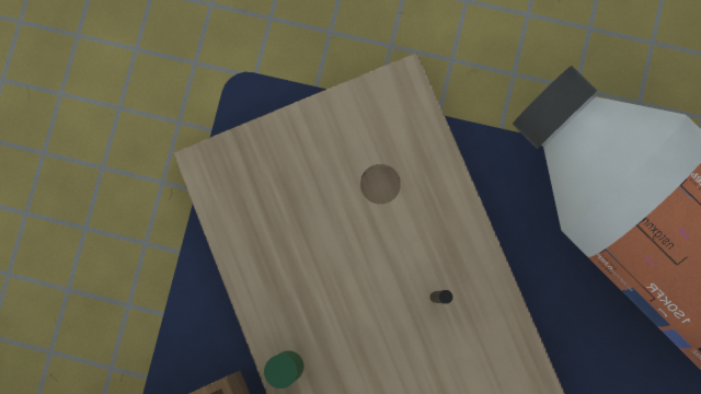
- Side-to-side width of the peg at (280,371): 1.2cm
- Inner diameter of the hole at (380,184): 1.6cm
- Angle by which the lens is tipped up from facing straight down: 7 degrees
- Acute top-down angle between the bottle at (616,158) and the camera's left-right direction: 46 degrees
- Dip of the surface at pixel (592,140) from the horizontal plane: 35 degrees
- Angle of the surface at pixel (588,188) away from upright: 39 degrees
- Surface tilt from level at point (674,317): 64 degrees
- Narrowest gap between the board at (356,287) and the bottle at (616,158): 2.4cm
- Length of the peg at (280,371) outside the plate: 2.4cm
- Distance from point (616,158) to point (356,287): 10.8cm
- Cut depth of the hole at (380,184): 0.6cm
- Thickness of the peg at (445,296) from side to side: 0.4cm
